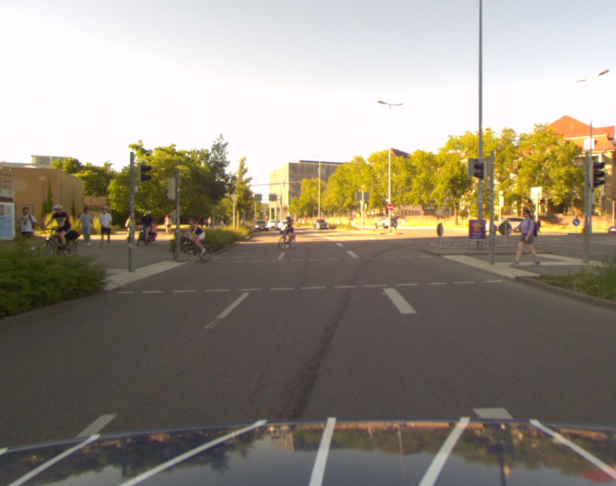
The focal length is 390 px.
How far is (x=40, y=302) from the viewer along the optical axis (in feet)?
22.0

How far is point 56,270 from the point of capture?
26.3 feet

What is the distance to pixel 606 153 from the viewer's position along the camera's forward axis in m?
70.9

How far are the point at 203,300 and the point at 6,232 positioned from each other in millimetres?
15584

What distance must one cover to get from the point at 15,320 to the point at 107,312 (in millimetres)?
1456

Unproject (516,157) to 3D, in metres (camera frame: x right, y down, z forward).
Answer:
(40.97, -16.76, 73.55)

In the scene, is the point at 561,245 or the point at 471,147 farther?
the point at 471,147

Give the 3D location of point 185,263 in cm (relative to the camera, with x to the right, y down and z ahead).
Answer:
(-436, 72, 1462)

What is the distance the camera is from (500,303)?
7.28 meters

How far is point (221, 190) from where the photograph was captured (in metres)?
20.8

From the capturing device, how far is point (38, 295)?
22.6ft

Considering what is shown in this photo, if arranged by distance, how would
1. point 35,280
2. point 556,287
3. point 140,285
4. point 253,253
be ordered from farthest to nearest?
point 253,253 > point 140,285 > point 556,287 > point 35,280

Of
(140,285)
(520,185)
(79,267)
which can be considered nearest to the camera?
(79,267)

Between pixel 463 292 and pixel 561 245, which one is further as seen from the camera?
pixel 561 245

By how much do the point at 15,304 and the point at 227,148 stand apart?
16.8 meters

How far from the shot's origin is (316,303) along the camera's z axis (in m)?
7.88

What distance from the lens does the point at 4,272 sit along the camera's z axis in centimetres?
663

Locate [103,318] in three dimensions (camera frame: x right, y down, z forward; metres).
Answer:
(-3.51, 1.28, 7.16)

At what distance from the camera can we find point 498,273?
10.8m

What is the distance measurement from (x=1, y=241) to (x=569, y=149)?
74.4 metres

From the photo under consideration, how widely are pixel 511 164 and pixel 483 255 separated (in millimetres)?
61438

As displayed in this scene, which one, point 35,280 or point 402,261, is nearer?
point 35,280

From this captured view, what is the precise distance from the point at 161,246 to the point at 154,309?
15.1 m
